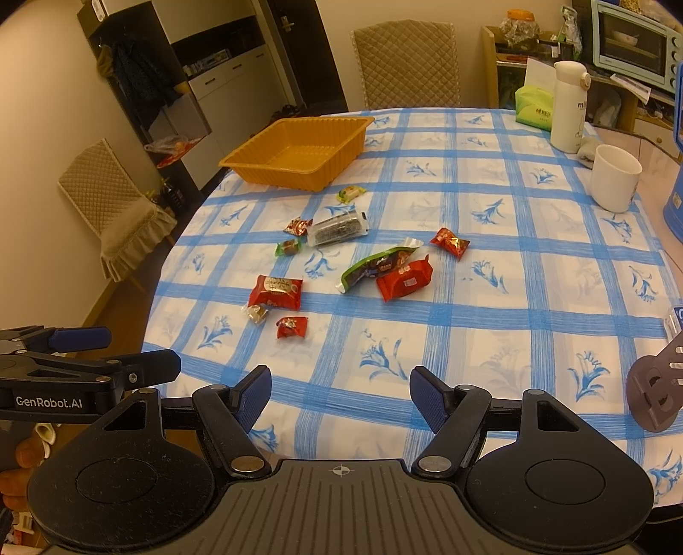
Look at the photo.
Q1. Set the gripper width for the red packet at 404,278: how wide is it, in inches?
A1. approx. 1.3 inches

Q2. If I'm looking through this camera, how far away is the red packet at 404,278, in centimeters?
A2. approx. 34.4 centimeters

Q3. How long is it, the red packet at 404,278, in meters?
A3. approx. 0.066 meters

